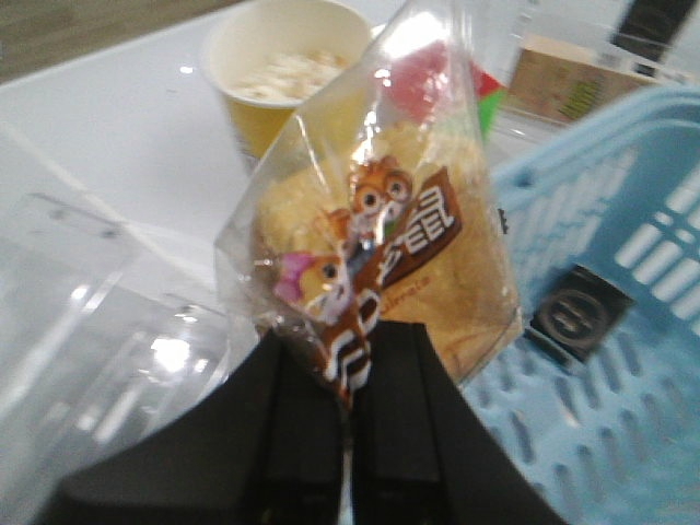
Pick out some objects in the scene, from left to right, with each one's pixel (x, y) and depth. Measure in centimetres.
clear plastic container: [104, 342]; 44.9 cm
yellow paper cup: [253, 32]; 38.8 cm
red and green package: [418, 80]; 12.2 cm
brown cardboard box: [556, 80]; 50.8 cm
black square object: [579, 312]; 41.4 cm
blue plastic basket: [616, 441]; 38.8 cm

